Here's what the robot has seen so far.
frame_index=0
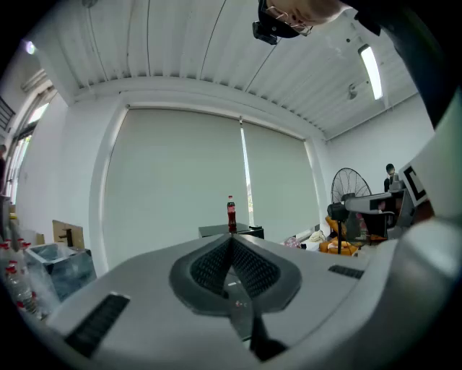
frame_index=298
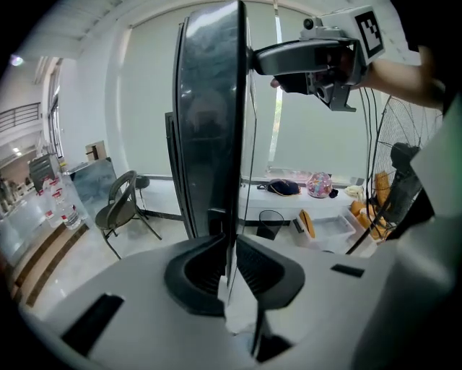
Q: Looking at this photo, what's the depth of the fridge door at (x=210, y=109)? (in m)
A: Approx. 0.07 metres.
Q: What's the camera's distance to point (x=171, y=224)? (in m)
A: Approx. 1.09 metres.
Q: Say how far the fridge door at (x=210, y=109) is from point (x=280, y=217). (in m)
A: Approx. 1.08 metres.
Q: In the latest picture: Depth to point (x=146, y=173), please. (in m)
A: Approx. 1.14 metres.
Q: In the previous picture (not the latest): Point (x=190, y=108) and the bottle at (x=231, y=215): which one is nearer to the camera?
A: The bottle at (x=231, y=215).
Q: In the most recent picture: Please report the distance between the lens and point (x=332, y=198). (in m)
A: Approx. 0.97 metres.
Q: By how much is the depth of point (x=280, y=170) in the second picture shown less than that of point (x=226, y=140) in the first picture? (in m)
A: 0.32 metres.
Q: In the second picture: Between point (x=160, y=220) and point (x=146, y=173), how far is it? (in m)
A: Approx. 0.60 metres.
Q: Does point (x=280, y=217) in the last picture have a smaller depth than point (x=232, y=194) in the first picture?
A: Yes.
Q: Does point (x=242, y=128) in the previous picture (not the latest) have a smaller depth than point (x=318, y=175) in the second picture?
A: No.
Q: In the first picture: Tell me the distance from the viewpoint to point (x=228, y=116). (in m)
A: Approx. 1.47 metres.
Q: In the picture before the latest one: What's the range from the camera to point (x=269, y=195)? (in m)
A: Approx. 1.49 metres.
